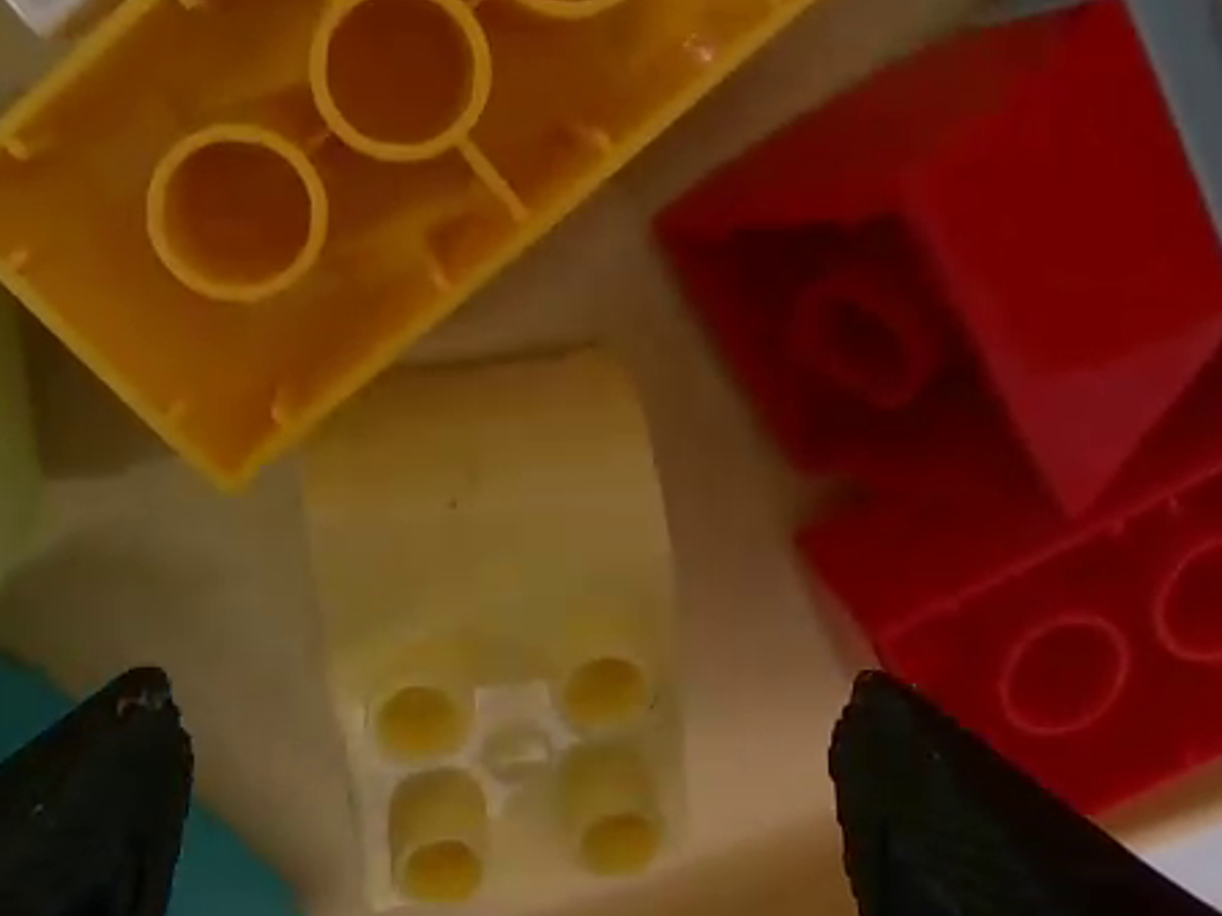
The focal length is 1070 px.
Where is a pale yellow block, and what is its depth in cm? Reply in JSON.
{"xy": [493, 611], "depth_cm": 9.6}
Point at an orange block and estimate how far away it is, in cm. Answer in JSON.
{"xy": [400, 69], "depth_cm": 8.4}
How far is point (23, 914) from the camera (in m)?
0.065
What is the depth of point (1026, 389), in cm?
8.2
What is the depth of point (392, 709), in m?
0.096
